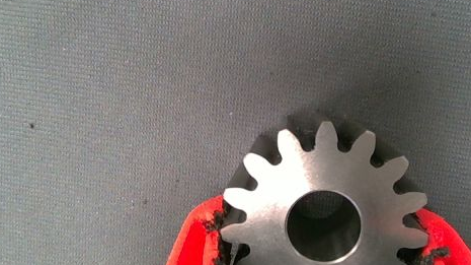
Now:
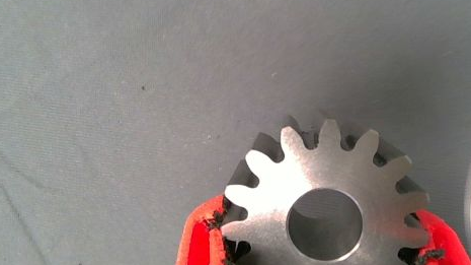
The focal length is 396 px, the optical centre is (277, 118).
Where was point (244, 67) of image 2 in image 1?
[172, 109]
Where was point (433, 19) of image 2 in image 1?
[451, 48]
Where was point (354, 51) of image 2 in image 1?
[335, 90]
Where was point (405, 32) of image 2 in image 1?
[411, 66]
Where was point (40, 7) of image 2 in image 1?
out of view
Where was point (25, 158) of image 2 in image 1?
out of view
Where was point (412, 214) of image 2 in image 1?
on the gripper
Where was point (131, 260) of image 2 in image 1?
out of view
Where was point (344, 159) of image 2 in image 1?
moved
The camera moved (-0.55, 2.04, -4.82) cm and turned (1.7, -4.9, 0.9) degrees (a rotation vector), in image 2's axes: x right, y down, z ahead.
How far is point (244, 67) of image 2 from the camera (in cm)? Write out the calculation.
Match in image 1: (172, 109)
Lens distortion: small
With the camera's turn undone = (172, 109) rotated by (-1.7, 4.9, -0.9) degrees = (208, 122)
Shift in y = 122 - 67 = 55 px
Pixels from centre = 122 - 118 = 4 px
Depth = (focal length * move down - pixels from centre * move ahead) / shift = (396 * 2.04 - 4 * (-4.82)) / 55 = (807.84 - (-19.28)) / 55 = 827.12 / 55 = 15.0 cm
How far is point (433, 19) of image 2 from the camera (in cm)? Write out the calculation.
Match in image 1: (451, 48)
Lens distortion: small
With the camera's turn undone = (451, 48) rotated by (-1.7, 4.9, -0.9) degrees = (491, 54)
Shift in x = 491 - 433 = 58 px
Pixels from centre = 491 - 277 = 214 px
Depth = (focal length * move right - pixels from centre * move ahead) / shift = (396 * (-0.55) - 214 * (-4.82)) / 58 = (-217.8 - (-1031.48)) / 58 = 813.68 / 58 = 14.0 cm
